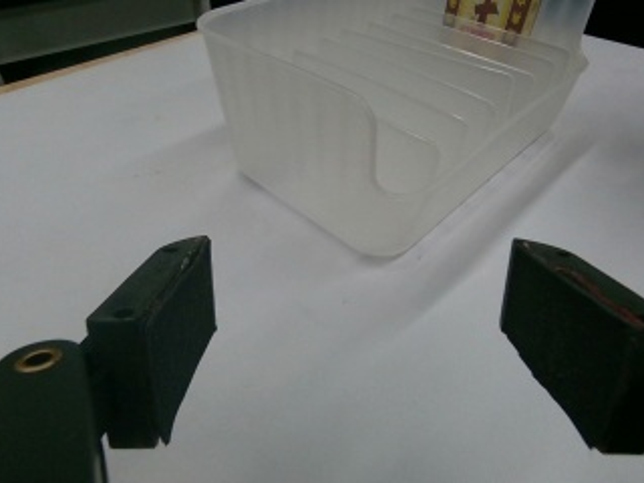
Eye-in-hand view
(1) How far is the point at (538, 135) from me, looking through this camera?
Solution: 31.6 cm
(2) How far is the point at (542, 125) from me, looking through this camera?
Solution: 30.5 cm
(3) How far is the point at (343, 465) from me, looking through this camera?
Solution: 16.1 cm
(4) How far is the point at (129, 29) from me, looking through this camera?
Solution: 161.7 cm
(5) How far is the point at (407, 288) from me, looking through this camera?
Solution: 22.1 cm
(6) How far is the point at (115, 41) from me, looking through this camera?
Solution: 162.0 cm
